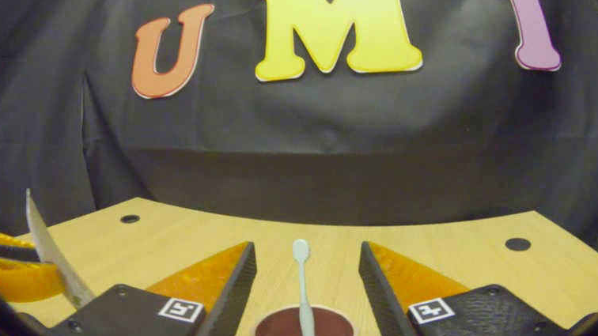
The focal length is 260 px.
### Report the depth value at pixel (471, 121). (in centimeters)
43.2 cm.

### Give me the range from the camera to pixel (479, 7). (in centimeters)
36.1 cm.

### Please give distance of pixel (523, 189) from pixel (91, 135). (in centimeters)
119.2 cm.

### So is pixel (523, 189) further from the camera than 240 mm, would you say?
Yes.

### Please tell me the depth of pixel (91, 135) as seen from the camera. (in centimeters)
61.8 cm.

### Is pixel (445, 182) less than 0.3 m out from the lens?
No.

